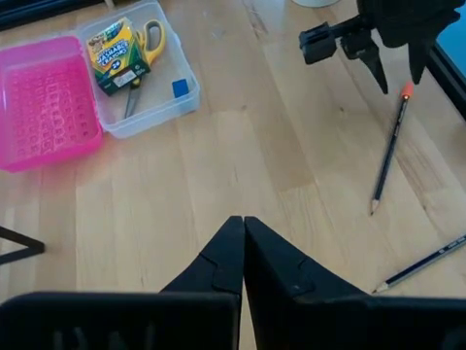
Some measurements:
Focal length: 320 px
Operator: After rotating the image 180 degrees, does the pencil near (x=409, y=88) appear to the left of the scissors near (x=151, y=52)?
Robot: yes
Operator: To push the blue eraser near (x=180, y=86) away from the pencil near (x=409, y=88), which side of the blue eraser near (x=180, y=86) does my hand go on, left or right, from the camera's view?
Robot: right
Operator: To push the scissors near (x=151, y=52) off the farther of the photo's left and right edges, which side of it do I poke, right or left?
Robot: left
